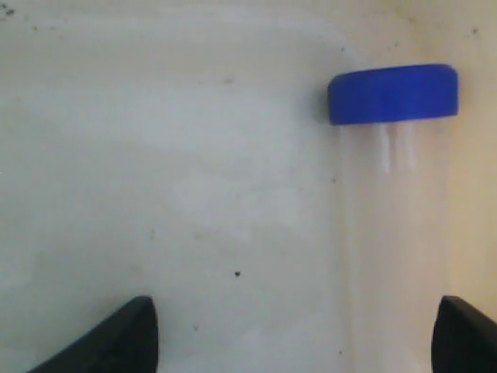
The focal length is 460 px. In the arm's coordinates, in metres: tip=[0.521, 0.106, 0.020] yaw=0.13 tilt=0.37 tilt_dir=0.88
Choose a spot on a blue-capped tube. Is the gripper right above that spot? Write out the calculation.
Blue-capped tube: at (392, 274)
Where the gripper would land: (277, 304)
Error right in the image ≈ 0.037 m
Error up in the image ≈ 0.008 m
Image right, in the arm's axes = (cos(yaw), sin(yaw)) = (cos(0.13), sin(0.13)) = (0.992, 0.130)
Image up, in the arm's axes = (-sin(yaw), cos(yaw)) = (-0.130, 0.992)
Move = error right × image right + error up × image up = 0.037 × (0.992, 0.130) + 0.008 × (-0.130, 0.992) = (0.036, 0.013) m
Goal = tip + move = (0.521, 0.106) + (0.036, 0.013) = (0.557, 0.119) m
Length of the move = √(0.036² + 0.013²) = 0.038 m
Lined up (within 0.02 m)? 0.038 ≥ 0.02, so no
